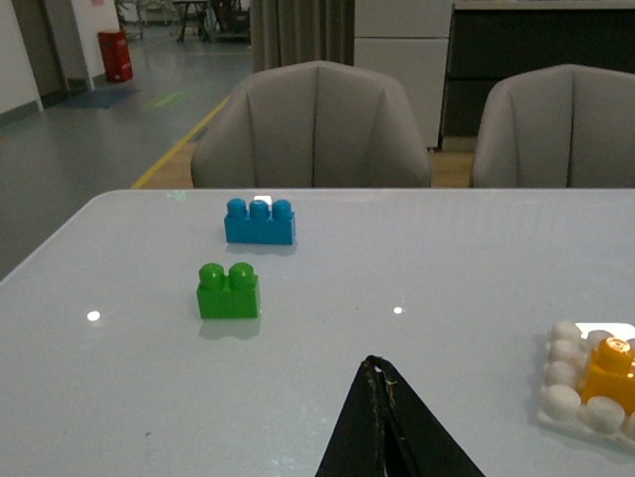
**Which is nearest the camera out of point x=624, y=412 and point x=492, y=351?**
point x=624, y=412

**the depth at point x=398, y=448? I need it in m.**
about 0.076 m

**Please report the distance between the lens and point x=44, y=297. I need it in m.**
about 0.597 m

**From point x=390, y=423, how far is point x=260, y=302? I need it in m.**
about 0.504 m

